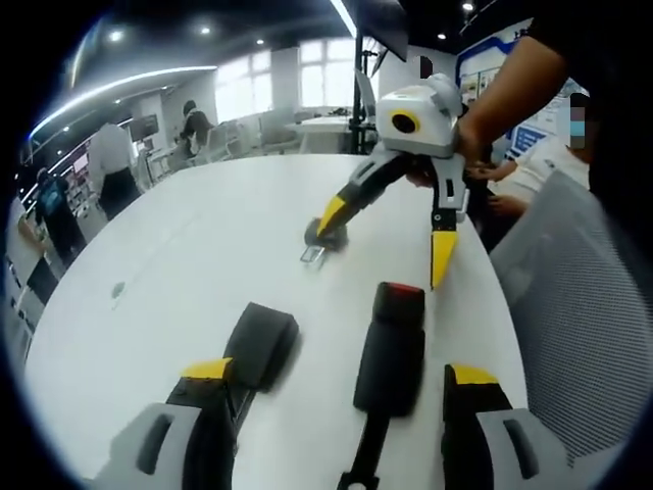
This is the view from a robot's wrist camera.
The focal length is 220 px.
From this vantage point, how far off is the spot at pixel 302,113? No need to be exact.
=> 3741 mm.
Can you see whether the spot at pixel 228,124 or the spot at pixel 385,345 is farther from the camera?
=> The spot at pixel 228,124.
What is the depth value of the spot at pixel 237,118? No need to be exact.
=> 3549 mm.
Is it more than 400 mm from the camera to the spot at pixel 208,167?
=> Yes.
Estimate depth: the spot at pixel 367,306. No need to be exact.
=> 230 mm.
how far apart the spot at pixel 228,124 and the spot at pixel 208,167
No need to be exact.
=> 3969 mm.
